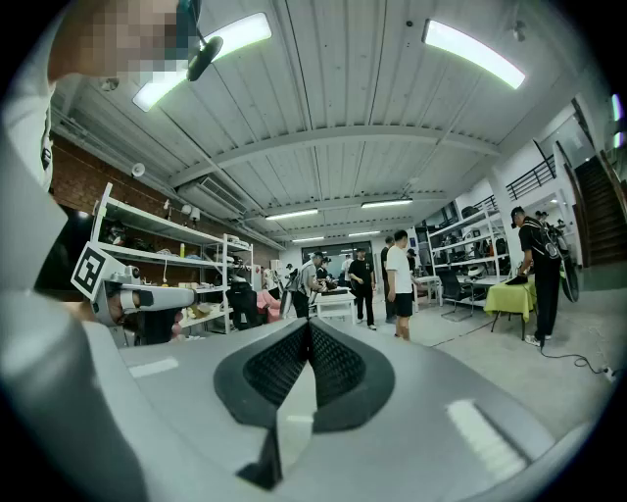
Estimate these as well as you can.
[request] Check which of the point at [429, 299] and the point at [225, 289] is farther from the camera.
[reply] point at [429, 299]
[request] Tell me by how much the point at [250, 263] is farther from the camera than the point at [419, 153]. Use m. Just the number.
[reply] 1.93
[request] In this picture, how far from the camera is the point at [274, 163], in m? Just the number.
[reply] 2.20
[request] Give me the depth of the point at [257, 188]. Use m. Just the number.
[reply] 2.85
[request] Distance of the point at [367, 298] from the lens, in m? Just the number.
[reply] 2.89
